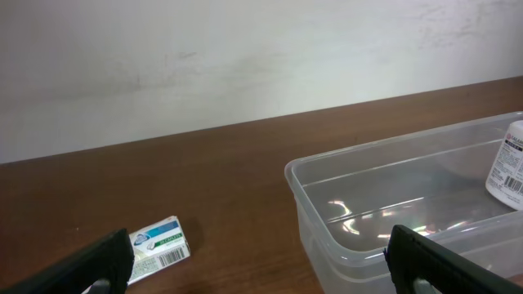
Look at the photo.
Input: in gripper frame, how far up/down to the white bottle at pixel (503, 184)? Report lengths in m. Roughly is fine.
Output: down: 0.11 m
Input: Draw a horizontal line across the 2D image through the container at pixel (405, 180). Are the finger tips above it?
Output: no
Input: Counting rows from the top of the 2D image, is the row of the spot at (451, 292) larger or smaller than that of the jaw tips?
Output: larger
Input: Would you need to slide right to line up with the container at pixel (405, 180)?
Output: yes
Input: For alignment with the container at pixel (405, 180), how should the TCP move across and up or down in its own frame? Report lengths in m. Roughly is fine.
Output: right: 0.18 m / down: 0.11 m
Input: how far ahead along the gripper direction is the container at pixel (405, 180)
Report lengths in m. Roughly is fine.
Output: around 0.20 m
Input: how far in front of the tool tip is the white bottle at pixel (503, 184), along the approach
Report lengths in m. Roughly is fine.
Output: around 0.20 m
